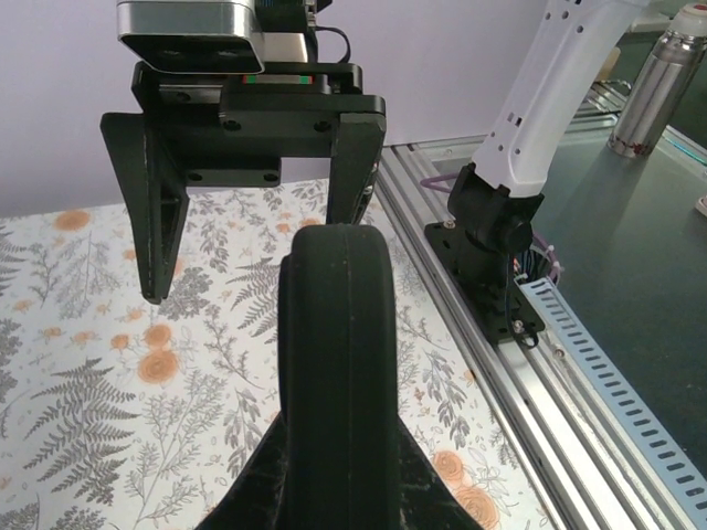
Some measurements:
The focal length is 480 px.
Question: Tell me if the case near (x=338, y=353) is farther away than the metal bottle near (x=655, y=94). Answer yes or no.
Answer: no

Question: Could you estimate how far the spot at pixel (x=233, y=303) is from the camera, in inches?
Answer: Somewhere near 21.7 inches.

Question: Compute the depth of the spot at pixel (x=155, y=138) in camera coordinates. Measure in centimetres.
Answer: It's roughly 20.1 centimetres from the lens.

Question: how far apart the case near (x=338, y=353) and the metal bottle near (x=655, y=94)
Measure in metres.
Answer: Just about 0.889 metres.

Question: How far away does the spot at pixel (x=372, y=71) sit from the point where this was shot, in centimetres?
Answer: I'd estimate 71.7 centimetres.

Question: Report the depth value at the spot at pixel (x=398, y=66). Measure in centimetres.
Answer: About 72.5 centimetres.

